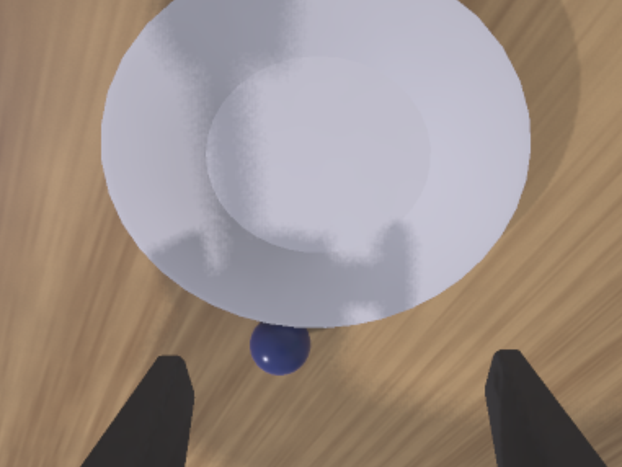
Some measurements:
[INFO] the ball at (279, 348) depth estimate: 9.8 inches
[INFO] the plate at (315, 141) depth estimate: 8.2 inches
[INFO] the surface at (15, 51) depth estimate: 7.6 inches
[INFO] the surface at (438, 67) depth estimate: 7.3 inches
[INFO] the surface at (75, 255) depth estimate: 9.7 inches
